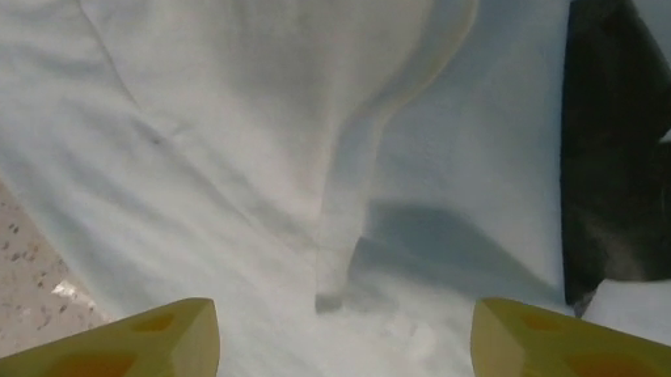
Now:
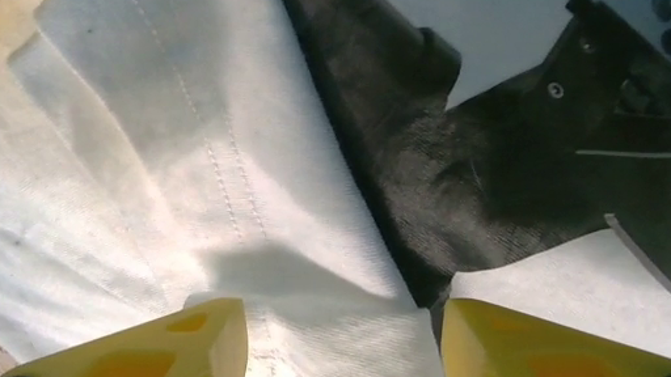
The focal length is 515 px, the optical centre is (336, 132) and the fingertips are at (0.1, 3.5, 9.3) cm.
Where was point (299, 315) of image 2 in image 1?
[443, 282]
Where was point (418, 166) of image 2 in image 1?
[617, 181]
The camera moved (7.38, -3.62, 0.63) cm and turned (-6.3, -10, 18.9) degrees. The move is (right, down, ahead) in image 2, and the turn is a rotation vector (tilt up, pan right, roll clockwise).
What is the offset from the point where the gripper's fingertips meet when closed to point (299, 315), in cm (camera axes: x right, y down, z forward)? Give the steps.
In image 1: (443, 282)
Lens distortion: small
With the camera's turn undone = (443, 282) rotated by (6.3, 10, -18.9) degrees = (572, 171)
Disparity in x = 572 - 299 = 273 px
Pixels from centre = 572 - 336 = 236 px
Depth = (focal length * move right - pixels from centre * move ahead) / disparity = (515 * 7.38 - 236 * 0.63) / 273 = (3800.7 - 148.68) / 273 = 3652.02 / 273 = 13.4 cm
Right of the camera = (x - centre x) * depth / focal length = (299 - 336) * 13.4 / 515 = -1.0 cm
Down from the camera = (y - centre y) * depth / focal length = (315 - 132) * 13.4 / 515 = 4.8 cm
From the fingertips = (right, down, depth) - fingertips = (-1.0, 4.8, 13.4) - (0.1, 3.5, 9.3) = (-1.1, 1.3, 4.1) cm
Would the fingertips close on that exact spot? no
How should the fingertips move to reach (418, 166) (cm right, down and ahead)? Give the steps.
In image 1: (617, 181)
Lens distortion: small
With the camera's turn undone = (617, 181) rotated by (6.3, 10, -18.9) degrees = (739, 6)
Disparity in x = 739 - 418 = 321 px
Pixels from centre = 739 - 336 = 403 px
Depth = (focal length * move right - pixels from centre * move ahead) / disparity = (515 * 7.38 - 403 * 0.63) / 321 = (3800.7 - 253.89) / 321 = 3546.81 / 321 = 11.0 cm
Right of the camera = (x - centre x) * depth / focal length = (418 - 336) * 11.0 / 515 = 1.8 cm
Down from the camera = (y - centre y) * depth / focal length = (166 - 132) * 11.0 / 515 = 0.7 cm
From the fingertips = (right, down, depth) - fingertips = (1.8, 0.7, 11.0) - (0.1, 3.5, 9.3) = (1.7, -2.8, 1.7) cm
Would the fingertips close on that exact spot? no
